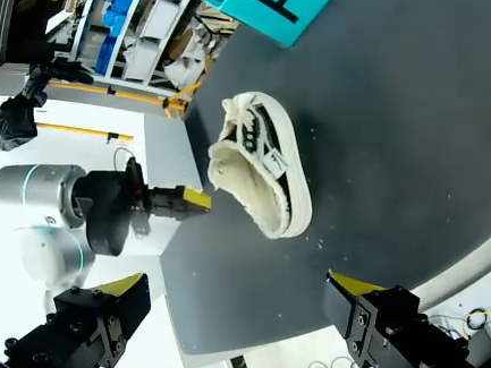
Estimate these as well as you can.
> Does the shoe at column 255, row 165 measure wider than 60 mm across?
Yes
